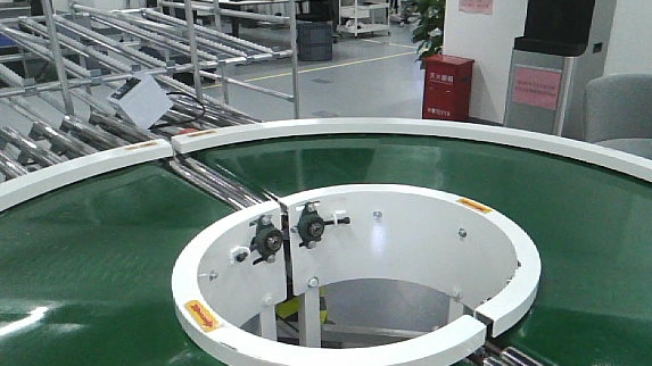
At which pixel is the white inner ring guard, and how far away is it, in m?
(465, 250), 1.189 m
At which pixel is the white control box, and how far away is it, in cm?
(141, 98), 191.0 cm
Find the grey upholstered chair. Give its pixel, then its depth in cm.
(645, 115), 219.8 cm
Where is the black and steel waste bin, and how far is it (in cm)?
(549, 69), 324.9 cm
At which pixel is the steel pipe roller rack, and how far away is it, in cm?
(195, 34), 238.5 cm
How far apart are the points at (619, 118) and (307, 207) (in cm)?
155.3
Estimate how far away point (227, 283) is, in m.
1.083
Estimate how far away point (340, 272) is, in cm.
132.0
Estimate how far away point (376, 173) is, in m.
1.439
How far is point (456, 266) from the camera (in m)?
1.222
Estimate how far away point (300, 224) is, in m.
1.201
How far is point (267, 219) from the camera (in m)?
1.137
